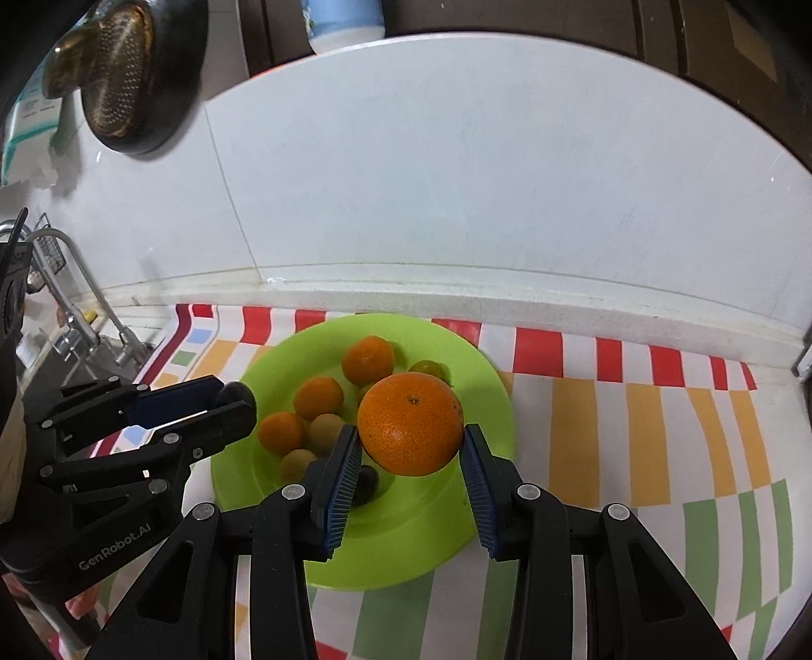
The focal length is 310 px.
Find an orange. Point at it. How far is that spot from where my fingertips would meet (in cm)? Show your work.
Where the fingertips would meet: at (413, 435), depth ≈ 12.9 cm
Orange: at (410, 416), depth ≈ 10.4 cm
Forward = object depth − fingertip depth = 10.4 − 12.9 = -2.5 cm
Right of the fingertips ≈ -0.1 cm
Down from the fingertips ≈ -1.4 cm
Straight-line distance = √(forward² + right² + down²) = √((-2.5)² + (-0.1)² + (-1.4)²) = 2.9 cm
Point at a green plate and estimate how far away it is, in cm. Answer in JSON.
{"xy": [401, 534], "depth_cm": 15.6}
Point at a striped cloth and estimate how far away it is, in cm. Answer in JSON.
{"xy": [658, 429], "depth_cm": 18.5}
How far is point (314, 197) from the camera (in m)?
0.226
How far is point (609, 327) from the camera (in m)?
0.234
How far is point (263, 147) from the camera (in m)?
0.196
